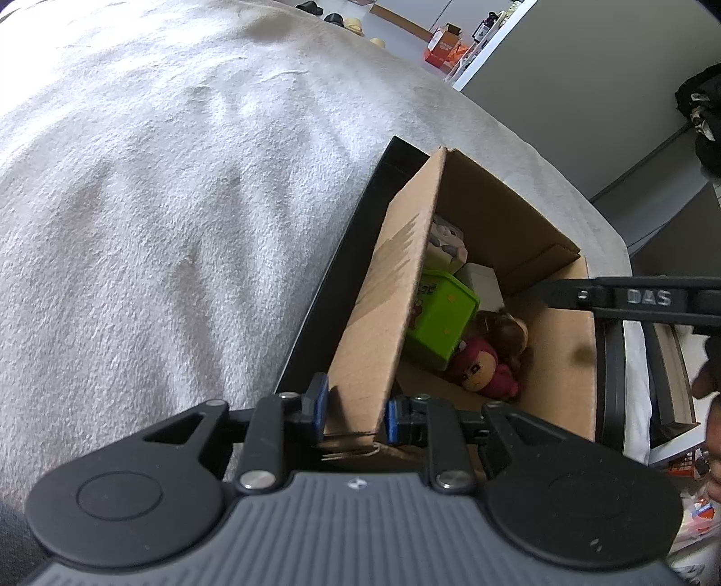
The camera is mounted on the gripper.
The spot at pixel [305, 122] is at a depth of 32 centimeters.
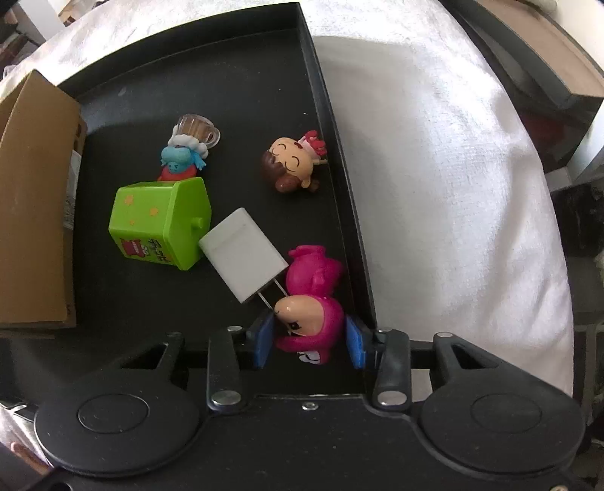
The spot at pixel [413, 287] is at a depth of 17 centimeters.
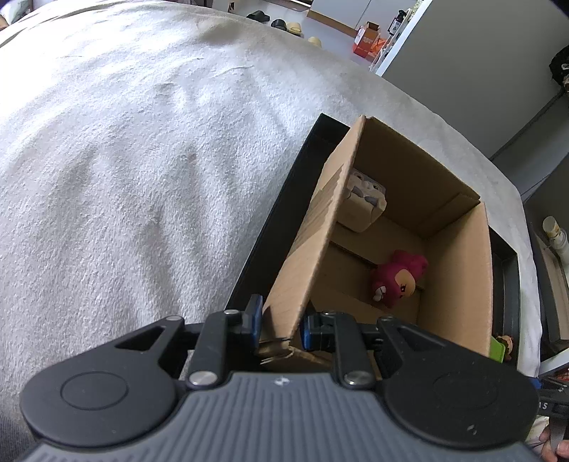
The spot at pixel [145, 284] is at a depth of 19 centimeters.
